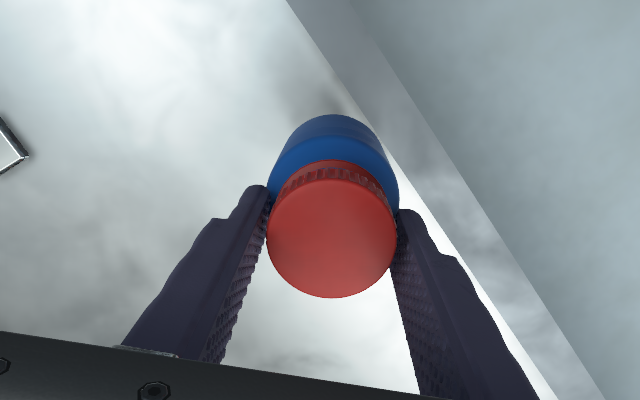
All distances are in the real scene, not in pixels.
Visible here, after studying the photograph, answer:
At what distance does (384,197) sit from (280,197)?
0.038 meters

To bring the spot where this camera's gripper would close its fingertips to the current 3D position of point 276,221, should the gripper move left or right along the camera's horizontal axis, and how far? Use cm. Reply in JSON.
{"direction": "left", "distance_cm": 2.0}

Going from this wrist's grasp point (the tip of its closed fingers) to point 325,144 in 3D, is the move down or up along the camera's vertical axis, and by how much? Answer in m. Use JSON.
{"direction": "up", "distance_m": 0.033}

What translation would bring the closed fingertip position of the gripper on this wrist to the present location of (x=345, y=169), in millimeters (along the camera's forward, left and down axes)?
(-29, -5, -22)

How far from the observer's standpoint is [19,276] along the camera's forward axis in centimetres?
36.7

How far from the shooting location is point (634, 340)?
1.349 metres

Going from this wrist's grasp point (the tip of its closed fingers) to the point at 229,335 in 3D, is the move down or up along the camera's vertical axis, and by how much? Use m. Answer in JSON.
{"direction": "down", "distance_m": 0.029}

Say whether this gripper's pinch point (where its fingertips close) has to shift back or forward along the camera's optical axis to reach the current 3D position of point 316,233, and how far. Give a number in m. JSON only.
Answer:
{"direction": "back", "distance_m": 0.047}

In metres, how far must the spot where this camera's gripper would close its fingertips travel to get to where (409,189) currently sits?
0.141

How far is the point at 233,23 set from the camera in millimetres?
301

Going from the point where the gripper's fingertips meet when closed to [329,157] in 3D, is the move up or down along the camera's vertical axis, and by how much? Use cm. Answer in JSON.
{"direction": "up", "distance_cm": 2.7}

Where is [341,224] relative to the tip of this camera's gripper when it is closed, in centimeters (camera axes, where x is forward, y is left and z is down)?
(-4.9, -0.3, -0.1)

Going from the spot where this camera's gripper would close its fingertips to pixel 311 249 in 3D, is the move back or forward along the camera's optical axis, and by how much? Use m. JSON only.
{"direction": "back", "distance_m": 0.045}

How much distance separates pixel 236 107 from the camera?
319 mm

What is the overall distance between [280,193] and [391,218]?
0.049 meters

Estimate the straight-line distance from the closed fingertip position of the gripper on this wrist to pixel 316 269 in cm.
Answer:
4.6

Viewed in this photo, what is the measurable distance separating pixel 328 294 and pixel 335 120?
9.8 cm

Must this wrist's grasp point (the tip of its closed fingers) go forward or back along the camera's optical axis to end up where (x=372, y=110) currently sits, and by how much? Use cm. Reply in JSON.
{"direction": "forward", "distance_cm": 8.4}

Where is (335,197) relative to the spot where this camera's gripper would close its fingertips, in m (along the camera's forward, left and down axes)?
(-0.052, -0.001, -0.011)

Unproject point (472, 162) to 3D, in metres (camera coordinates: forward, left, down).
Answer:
(1.191, -0.397, -0.098)
